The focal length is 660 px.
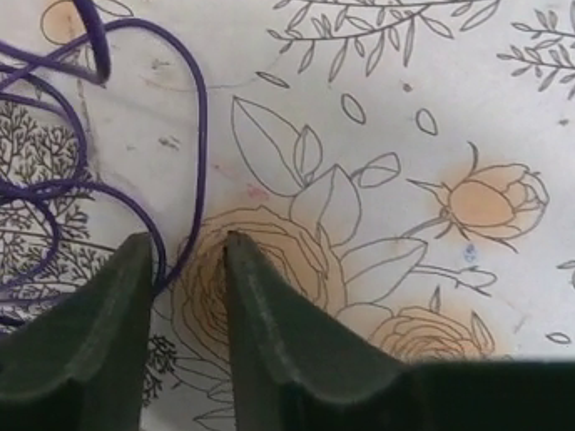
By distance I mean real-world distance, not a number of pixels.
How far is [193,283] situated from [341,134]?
0.049 m

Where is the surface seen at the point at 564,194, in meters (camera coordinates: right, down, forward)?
(0.056, -0.005, 0.143)

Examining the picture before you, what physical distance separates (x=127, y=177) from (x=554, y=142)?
93 millimetres

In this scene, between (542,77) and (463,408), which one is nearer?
(463,408)

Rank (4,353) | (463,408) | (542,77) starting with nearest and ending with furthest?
(463,408) < (4,353) < (542,77)

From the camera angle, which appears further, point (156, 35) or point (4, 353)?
point (156, 35)

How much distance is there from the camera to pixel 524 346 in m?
0.150

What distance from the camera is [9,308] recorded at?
0.165m

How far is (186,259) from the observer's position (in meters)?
0.156

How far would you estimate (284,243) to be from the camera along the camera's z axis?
15.2cm

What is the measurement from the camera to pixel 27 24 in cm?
15.1

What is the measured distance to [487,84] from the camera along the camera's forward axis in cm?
14.1

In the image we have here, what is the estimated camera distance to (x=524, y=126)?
0.466 ft

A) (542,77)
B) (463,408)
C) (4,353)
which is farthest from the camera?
(542,77)

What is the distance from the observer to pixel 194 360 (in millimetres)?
160

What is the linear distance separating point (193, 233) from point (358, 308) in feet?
0.136

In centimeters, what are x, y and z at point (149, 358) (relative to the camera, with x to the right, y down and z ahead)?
(-3.4, 3.5, 16.2)

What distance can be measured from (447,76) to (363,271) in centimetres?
4.6

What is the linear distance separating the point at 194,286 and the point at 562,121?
0.087 metres

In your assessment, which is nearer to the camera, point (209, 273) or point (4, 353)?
point (4, 353)

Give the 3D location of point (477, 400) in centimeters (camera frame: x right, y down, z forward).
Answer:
(0.9, 0.9, 3.5)

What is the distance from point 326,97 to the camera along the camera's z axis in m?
0.146

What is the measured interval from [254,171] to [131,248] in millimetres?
35
